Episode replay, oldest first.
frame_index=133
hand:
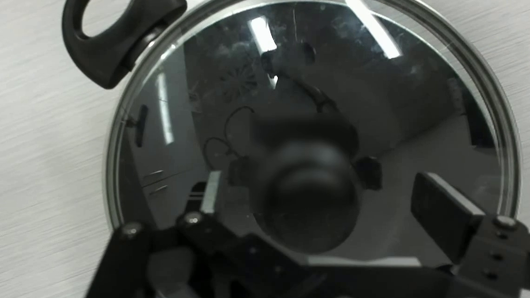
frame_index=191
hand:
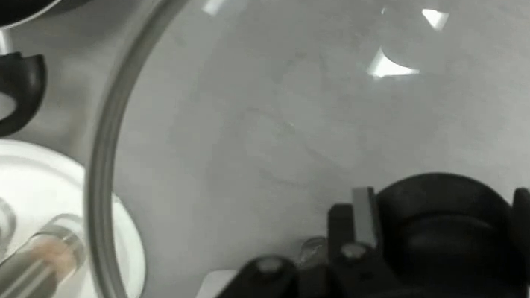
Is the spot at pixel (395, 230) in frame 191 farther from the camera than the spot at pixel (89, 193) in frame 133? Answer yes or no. No.
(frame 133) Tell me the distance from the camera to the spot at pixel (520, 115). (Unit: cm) About 32 centimetres.
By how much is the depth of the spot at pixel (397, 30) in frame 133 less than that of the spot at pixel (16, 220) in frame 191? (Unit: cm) 38 centimetres.
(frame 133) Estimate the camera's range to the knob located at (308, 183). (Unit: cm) About 16 centimetres.
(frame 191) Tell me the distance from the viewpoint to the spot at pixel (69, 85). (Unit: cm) About 52 centimetres.
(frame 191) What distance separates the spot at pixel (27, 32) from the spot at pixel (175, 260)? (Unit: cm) About 25 centimetres.
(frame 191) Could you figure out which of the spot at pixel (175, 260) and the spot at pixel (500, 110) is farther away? The spot at pixel (175, 260).
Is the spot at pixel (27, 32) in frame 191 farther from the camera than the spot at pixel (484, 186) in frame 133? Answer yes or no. Yes.
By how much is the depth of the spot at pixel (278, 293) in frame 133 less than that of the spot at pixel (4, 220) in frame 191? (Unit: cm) 49 centimetres.
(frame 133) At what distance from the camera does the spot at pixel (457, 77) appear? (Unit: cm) About 20 centimetres.
